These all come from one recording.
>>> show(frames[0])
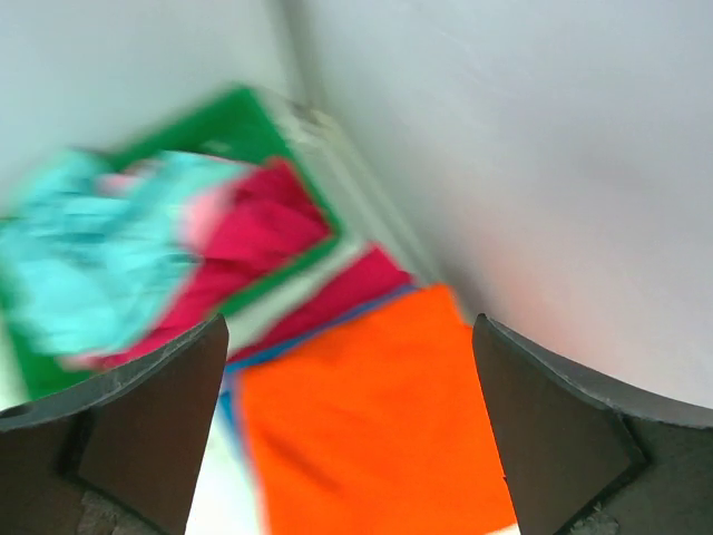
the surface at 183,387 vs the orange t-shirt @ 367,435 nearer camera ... surface at 183,387
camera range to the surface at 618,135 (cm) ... 18.0
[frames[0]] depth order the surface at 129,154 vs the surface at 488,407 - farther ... surface at 129,154
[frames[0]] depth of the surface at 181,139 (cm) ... 52.9
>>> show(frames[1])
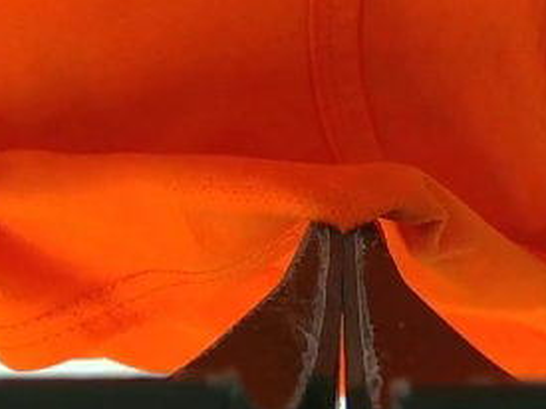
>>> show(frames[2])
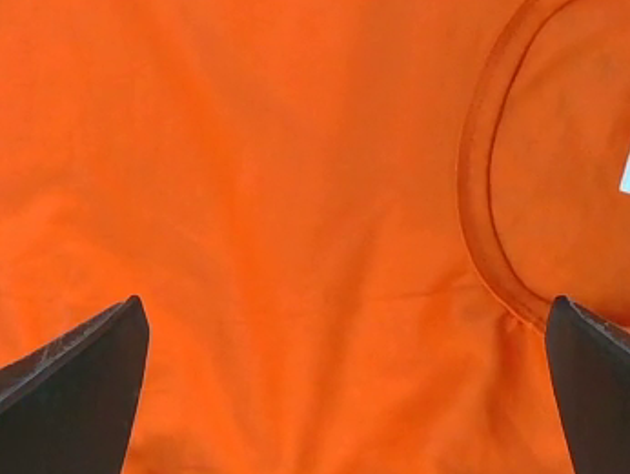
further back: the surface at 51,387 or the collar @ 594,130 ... collar @ 594,130
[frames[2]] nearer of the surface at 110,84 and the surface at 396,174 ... surface at 396,174
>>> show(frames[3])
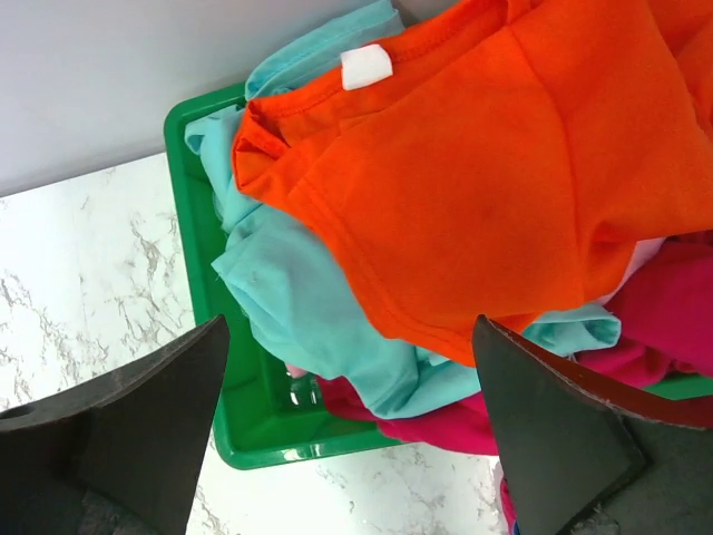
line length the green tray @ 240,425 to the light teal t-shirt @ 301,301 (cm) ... 9.4
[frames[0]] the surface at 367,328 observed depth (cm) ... 44.5
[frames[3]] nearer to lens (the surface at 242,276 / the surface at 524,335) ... surface at 524,335
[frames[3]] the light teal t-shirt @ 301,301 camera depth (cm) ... 26.3
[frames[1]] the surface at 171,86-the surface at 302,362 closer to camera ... surface at 302,362
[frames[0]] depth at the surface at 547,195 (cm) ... 24.9
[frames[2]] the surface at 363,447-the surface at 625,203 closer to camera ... surface at 625,203
